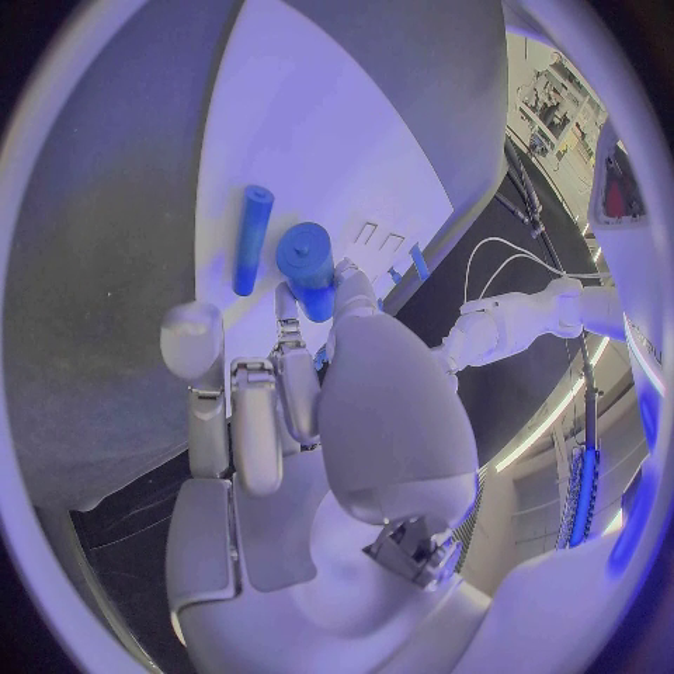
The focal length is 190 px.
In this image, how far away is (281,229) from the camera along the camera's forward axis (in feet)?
0.34

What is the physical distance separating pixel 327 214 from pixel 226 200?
69mm

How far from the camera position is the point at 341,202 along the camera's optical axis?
118 mm

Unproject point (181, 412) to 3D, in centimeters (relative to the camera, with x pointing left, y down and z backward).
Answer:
(18.6, 7.6, -18.8)

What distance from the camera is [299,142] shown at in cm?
7.0

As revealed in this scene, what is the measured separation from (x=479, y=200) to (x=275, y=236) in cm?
54.1

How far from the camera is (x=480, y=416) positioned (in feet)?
2.86

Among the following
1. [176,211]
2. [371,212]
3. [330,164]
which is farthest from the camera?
[371,212]

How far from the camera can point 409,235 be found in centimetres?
23.0

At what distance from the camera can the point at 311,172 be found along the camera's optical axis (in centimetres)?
8.7

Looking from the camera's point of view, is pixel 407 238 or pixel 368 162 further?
pixel 407 238

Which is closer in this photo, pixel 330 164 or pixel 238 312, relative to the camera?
pixel 330 164

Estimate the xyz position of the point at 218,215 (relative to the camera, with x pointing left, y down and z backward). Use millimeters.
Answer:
(52, -45, -73)

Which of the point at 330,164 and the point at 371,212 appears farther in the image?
the point at 371,212

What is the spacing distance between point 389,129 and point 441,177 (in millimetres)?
130

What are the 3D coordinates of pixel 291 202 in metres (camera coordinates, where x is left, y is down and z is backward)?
(0.022, -0.059, -0.095)

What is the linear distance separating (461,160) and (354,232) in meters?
0.18

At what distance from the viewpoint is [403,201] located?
0.16 metres

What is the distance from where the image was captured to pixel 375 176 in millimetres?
116

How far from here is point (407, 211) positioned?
0.18 m

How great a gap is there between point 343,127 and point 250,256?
0.07 metres

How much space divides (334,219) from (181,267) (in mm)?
102

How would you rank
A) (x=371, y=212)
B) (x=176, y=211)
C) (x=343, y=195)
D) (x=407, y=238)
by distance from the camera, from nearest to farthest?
(x=176, y=211), (x=343, y=195), (x=371, y=212), (x=407, y=238)
